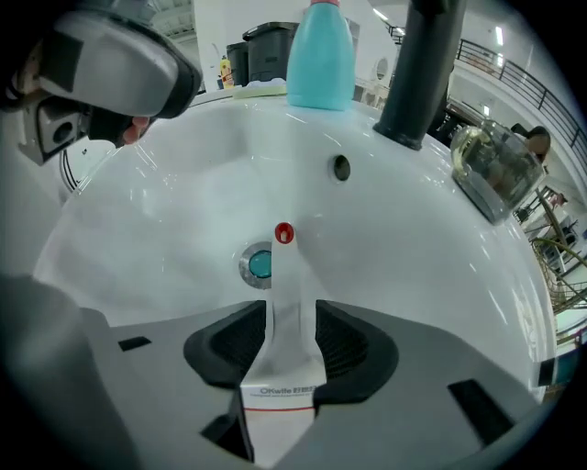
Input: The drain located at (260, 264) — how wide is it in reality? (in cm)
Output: 4
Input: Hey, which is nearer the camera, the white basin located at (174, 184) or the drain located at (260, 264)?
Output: drain
